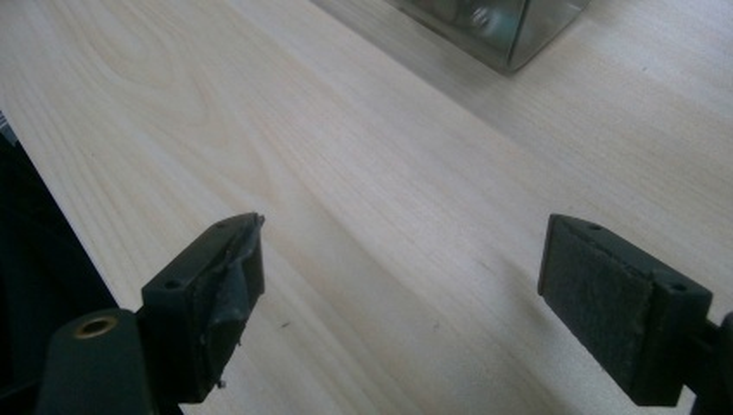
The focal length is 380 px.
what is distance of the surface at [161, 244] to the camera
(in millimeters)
Approximately 132 mm.
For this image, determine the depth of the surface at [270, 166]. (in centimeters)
I'd estimate 13.9 cm.
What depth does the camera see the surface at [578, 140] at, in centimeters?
I'd estimate 12.9 cm.
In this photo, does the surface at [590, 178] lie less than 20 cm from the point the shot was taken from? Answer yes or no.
Yes
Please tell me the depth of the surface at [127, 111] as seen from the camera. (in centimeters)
The surface at [127, 111] sits about 16.0 cm away.
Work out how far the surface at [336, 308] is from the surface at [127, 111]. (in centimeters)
I'd say 12.5 cm.
